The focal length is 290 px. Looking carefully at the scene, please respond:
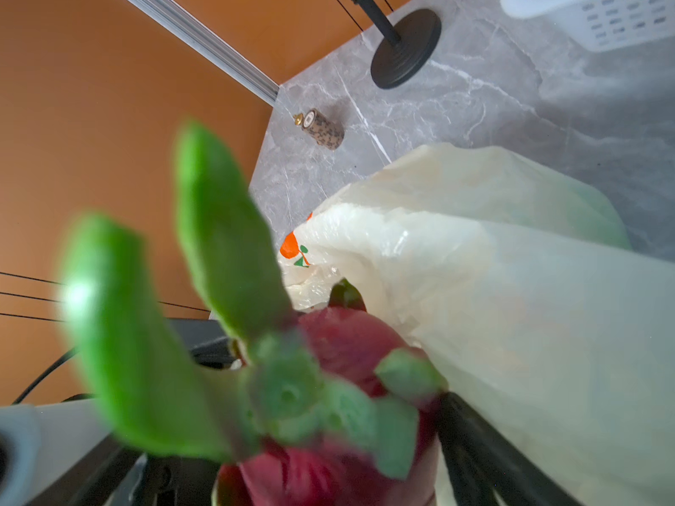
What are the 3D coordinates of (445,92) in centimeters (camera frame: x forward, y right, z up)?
(39.1, 13.9, 19.9)

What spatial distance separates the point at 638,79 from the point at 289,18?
583 mm

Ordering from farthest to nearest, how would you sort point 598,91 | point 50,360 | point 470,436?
point 50,360 → point 598,91 → point 470,436

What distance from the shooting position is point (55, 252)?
0.522 m

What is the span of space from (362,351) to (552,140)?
0.311 m

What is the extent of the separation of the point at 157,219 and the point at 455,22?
0.681m

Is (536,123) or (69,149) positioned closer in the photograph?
(536,123)

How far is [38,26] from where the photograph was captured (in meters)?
0.475

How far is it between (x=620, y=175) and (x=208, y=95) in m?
0.790

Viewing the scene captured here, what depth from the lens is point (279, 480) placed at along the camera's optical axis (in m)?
0.067

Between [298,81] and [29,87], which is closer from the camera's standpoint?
[29,87]

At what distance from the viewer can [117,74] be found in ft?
1.859

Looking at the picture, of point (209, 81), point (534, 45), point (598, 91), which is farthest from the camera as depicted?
point (209, 81)

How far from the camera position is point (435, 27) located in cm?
42.0

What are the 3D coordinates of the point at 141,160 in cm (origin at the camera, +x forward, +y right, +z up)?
(61.1, -46.0, 20.2)

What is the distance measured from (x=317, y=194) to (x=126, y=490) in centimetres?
48.1

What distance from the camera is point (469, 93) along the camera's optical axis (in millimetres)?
367

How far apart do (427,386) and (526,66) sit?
372 mm

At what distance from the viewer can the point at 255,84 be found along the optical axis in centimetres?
77.6

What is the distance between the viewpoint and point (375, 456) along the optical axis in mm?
73

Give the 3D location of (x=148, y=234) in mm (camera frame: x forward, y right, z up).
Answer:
(634, -456, 42)

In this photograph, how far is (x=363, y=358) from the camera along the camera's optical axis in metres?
0.085
